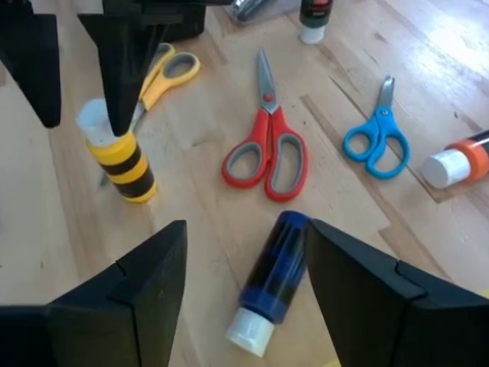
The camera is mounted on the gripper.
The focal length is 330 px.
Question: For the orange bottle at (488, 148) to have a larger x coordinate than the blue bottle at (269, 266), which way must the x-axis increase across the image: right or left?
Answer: right

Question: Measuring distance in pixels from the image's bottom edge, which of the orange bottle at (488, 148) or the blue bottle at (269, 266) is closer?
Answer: the blue bottle

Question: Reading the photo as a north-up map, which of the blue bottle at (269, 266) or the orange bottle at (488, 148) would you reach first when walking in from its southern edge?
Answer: the blue bottle

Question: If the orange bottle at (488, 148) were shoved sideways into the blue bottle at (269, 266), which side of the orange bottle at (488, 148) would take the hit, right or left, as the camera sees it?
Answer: left

